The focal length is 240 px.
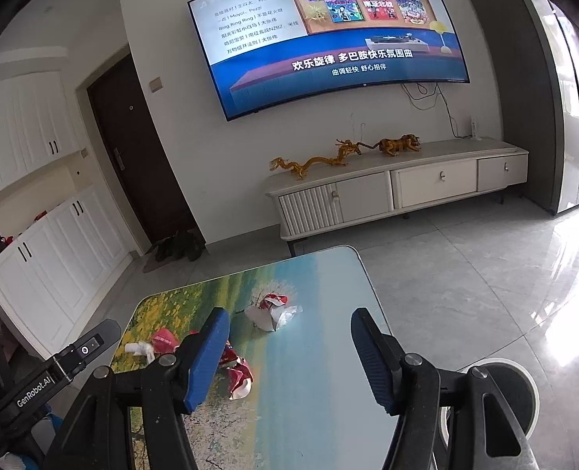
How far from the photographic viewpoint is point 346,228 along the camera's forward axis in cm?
146.2

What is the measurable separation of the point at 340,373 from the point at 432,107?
5.230 ft

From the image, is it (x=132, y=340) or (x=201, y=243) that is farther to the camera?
(x=201, y=243)

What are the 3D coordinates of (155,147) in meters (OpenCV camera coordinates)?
(-1.224, -0.826, 1.869)

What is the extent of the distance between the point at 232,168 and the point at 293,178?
1.317 feet

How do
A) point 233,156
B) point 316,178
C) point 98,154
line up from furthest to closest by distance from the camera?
point 98,154 > point 233,156 > point 316,178

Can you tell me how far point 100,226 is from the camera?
1773mm

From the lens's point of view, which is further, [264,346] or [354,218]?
[354,218]

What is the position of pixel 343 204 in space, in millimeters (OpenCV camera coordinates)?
(273, -158, 1209)

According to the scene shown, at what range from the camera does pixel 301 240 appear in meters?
1.482

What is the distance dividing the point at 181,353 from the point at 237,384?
0.827ft

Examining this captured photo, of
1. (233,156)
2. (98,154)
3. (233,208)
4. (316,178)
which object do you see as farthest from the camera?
(98,154)

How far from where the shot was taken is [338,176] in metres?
1.137

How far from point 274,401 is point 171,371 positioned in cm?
25.9

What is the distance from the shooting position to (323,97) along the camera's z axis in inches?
46.62

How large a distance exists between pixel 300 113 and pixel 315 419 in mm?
1348

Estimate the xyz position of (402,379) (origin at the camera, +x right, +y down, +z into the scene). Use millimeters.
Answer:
(39, 49, 65)

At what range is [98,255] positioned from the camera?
5.573 feet

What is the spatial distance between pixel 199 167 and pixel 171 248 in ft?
2.748

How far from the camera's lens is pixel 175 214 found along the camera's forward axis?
86.64 inches

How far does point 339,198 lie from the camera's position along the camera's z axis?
3.912ft

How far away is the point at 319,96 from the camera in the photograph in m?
1.180

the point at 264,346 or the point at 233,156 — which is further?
the point at 233,156
